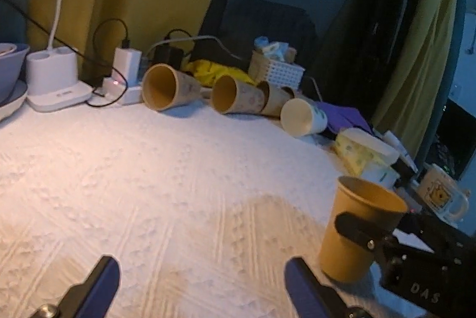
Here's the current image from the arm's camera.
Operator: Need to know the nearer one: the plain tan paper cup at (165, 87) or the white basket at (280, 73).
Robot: The plain tan paper cup.
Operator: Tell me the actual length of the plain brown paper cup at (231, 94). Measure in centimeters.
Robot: 10.0 centimeters.
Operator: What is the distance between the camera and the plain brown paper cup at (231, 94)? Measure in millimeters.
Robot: 436 millimeters.
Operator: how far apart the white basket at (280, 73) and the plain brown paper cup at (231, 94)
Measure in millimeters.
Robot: 147 millimeters.
